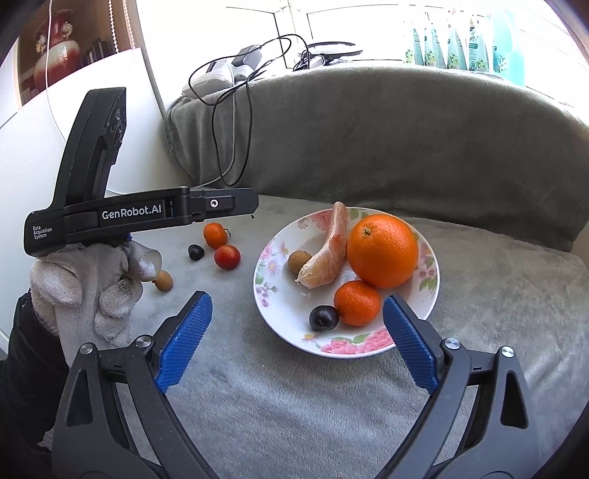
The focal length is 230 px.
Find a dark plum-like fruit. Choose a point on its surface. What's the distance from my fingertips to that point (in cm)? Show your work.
Where the fingertips would meet: at (297, 295), depth ≈ 12.9 cm
Dark plum-like fruit: at (323, 317), depth ≈ 17.2 cm
Forward = object depth - fingertip depth = 17.2 - 12.9 = 4.3 cm
Right of the fingertips ≈ 2.1 cm
Down from the fingertips ≈ 3.1 cm
Total distance = sqrt(forward^2 + right^2 + down^2) = sqrt(4.3^2 + 2.1^2 + 3.1^2) = 5.7 cm
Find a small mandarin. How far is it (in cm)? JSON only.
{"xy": [357, 302], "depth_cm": 17.2}
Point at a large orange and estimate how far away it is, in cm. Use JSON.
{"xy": [383, 251], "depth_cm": 16.6}
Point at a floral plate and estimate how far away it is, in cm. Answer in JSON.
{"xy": [274, 313], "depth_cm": 18.9}
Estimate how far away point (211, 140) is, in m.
0.388
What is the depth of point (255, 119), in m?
0.320
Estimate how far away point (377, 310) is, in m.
0.172
